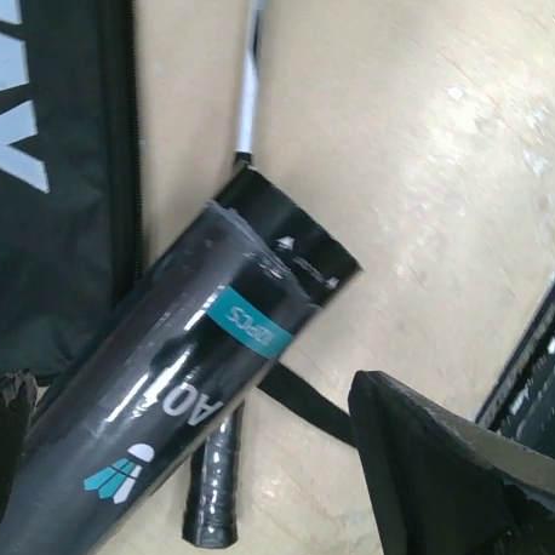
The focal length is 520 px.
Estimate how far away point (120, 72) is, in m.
0.253
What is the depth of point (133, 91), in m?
0.259
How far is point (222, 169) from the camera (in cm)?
26.8
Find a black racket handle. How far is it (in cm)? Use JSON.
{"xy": [210, 515], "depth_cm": 26.4}
